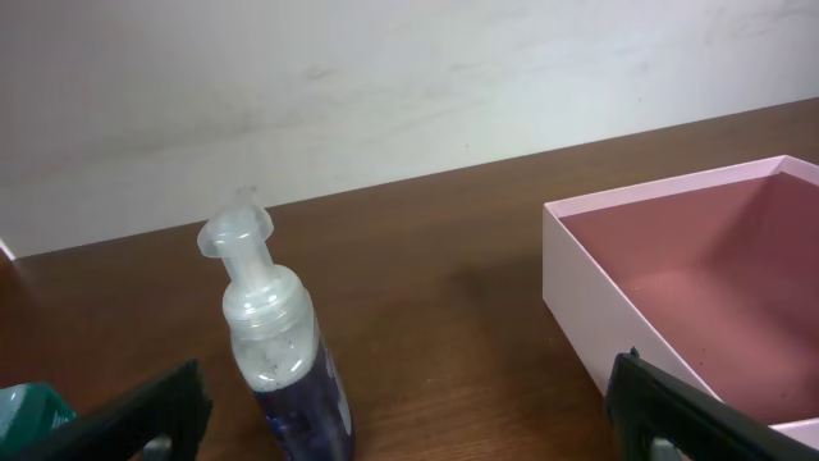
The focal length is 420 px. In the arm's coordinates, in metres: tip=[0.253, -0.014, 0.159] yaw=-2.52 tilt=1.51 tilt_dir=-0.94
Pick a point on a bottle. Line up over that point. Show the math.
Bottle: at (283, 357)
Going straight down, the gripper lands: below the image
Error right in the image ≈ -0.073 m
Error up in the image ≈ 0.080 m
Image right, in the arm's axes = (cos(yaw), sin(yaw)) = (cos(-2.52), sin(-2.52)) = (-0.813, -0.582)
Image up, in the arm's axes = (-sin(yaw), cos(yaw)) = (0.582, -0.813)
Move = error right × image right + error up × image up = -0.073 × (-0.813, -0.582) + 0.080 × (0.582, -0.813) = (0.106, -0.023) m
Target = tip + move = (0.253, -0.014) + (0.106, -0.023) = (0.359, -0.037) m
Distance to move = √(0.106² + (-0.023)²) = 0.108 m
Lined up already (within 0.02 m)? 0.108 ≥ 0.02, so no
